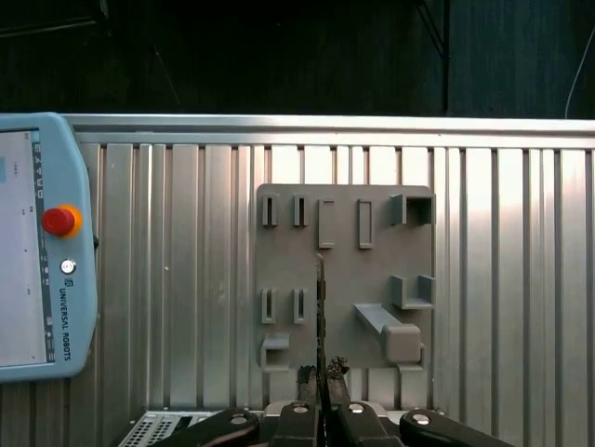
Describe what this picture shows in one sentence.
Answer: A grey board with slots and raised holders sits on a ribbed metal surface, with a light blue Universal Robots control tablet on the left and dark gripper parts at the bottom.
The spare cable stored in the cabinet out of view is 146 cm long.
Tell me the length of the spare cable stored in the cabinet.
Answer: 146 cm
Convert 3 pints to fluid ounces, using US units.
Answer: 48 US fluid ounces
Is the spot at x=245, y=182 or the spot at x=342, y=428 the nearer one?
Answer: spot at x=342, y=428
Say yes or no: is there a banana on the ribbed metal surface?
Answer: No, there is no banana on it.
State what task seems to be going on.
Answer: A robot gripper seems to be working over a grey board with slots and holders, perhaps to insert or remove parts.
